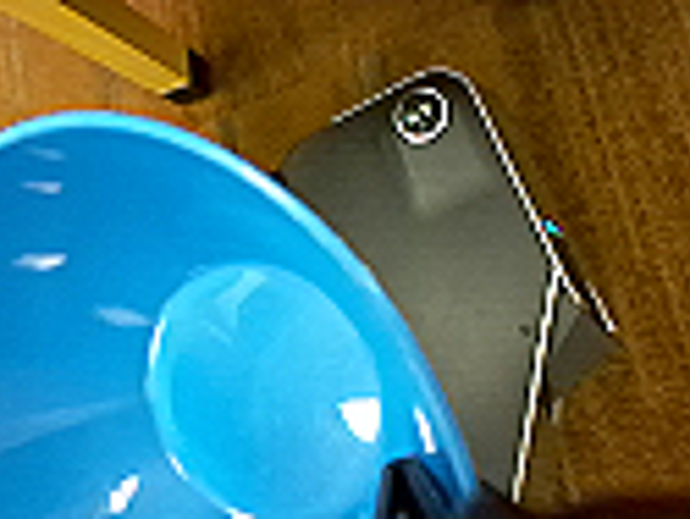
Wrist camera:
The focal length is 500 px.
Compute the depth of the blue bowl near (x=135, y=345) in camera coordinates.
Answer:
The blue bowl near (x=135, y=345) sits 18.7 centimeters from the camera.
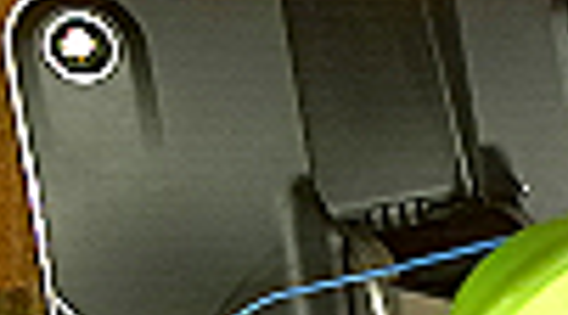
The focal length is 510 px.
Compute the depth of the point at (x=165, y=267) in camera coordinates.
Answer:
The point at (x=165, y=267) sits 42.8 centimeters from the camera.
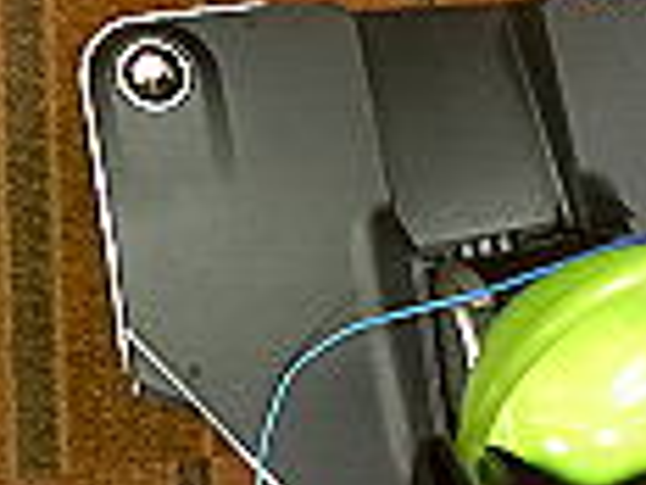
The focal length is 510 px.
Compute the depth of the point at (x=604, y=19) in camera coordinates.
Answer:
The point at (x=604, y=19) sits 48.6 centimeters from the camera.
